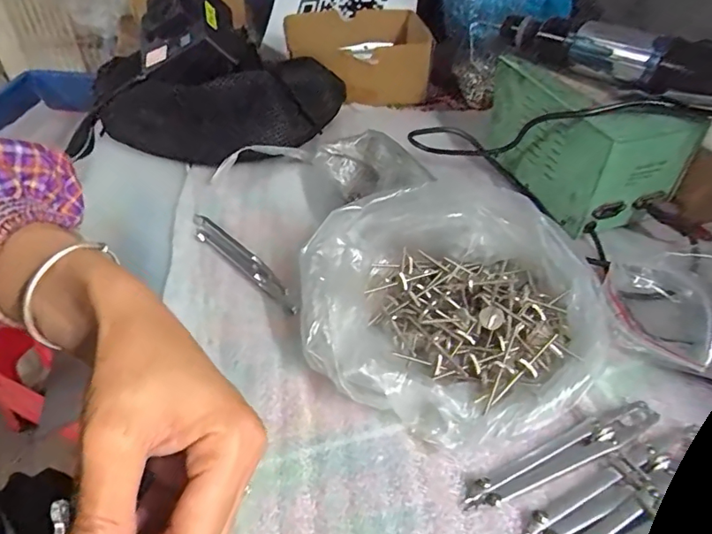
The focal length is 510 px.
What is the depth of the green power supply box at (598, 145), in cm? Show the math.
Edges: (494, 77), (700, 145)
Physical size ≈ 18.9 cm
Size in the image = √((700 − 494)² + (145 − 77)²) = 217 px
Distance = focal length × physical size / size in the image = 510 × 18.9 / 217 = 44.4 cm
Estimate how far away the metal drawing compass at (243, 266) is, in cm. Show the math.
Edges: (193, 220), (294, 303)
Physical size ≈ 10.3 cm
Size in the image = √((294 − 193)² + (303 − 220)²) = 131 px
Distance = focal length × physical size / size in the image = 510 × 10.3 / 131 = 40.1 cm
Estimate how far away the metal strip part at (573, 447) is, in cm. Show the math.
Edges: (463, 499), (653, 410)
Physical size ≈ 11.6 cm
Size in the image = √((653 − 463)² + (499 − 410)²) = 210 px
Distance = focal length × physical size / size in the image = 510 × 11.6 / 210 = 28.2 cm
